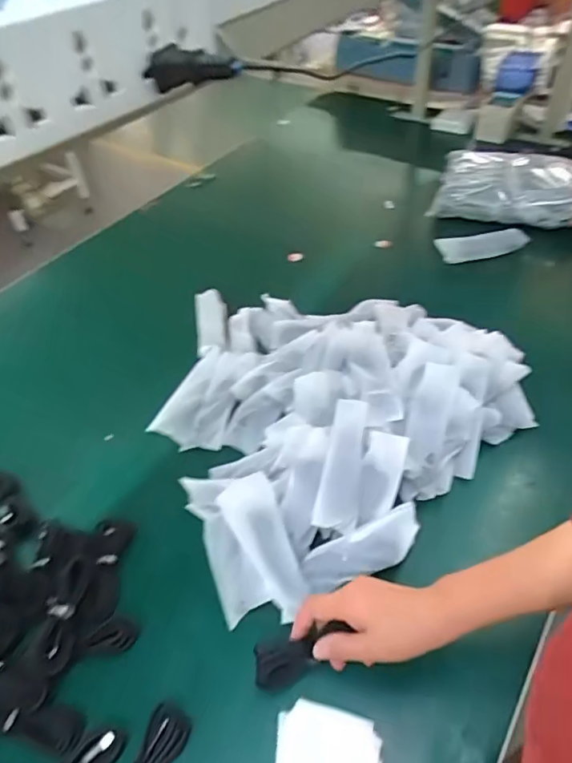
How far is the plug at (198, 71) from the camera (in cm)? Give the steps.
Edges: (144, 78), (232, 57)
Actual size ~ 4.8 cm
Size in pixels = sqrt((232 - 144)**2 + (78 - 57)**2) = 90 px
Focal length ~ 510 px
Distance from the camera = focal length * actual size / size in pixels = 510 * 4.8 / 90 = 27.2 cm
